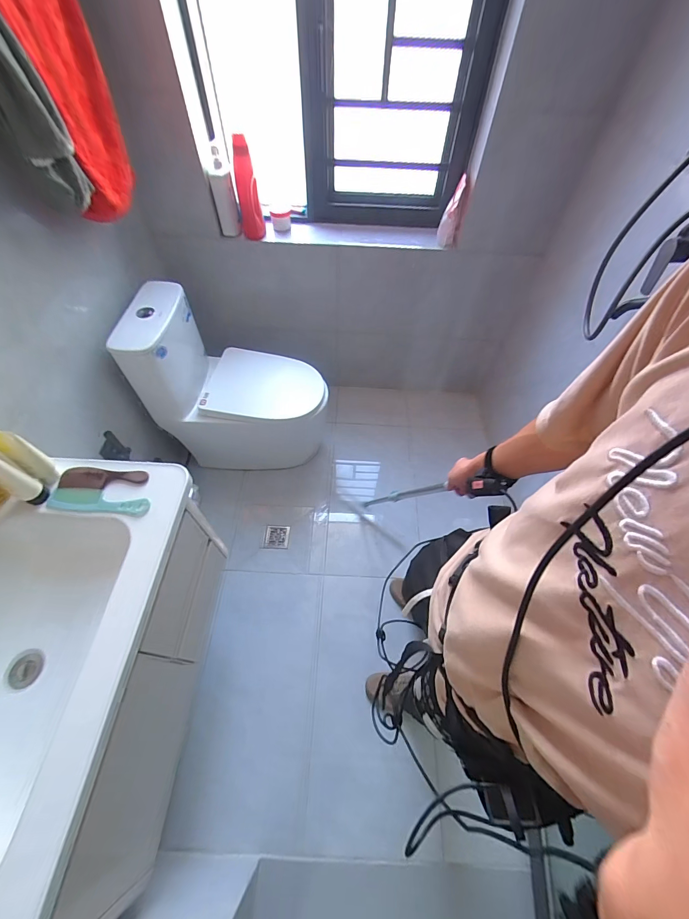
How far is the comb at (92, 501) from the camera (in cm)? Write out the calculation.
Edges: (48, 498), (150, 506)
True size ≈ 21.5 cm
Size in the image = √((150 − 48)² + (506 − 498)²) = 102 px
Focal length ≈ 350 px
Depth = focal length × true size ÷ size in the image = 350 × 21.5 ÷ 102 = 73.8 cm
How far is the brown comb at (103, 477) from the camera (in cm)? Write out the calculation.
Edges: (60, 477), (148, 481)
True size ≈ 19.1 cm
Size in the image = √((148 − 60)² + (481 − 477)²) = 88 px
Depth = focal length × true size ÷ size in the image = 350 × 19.1 ÷ 88 = 76.0 cm
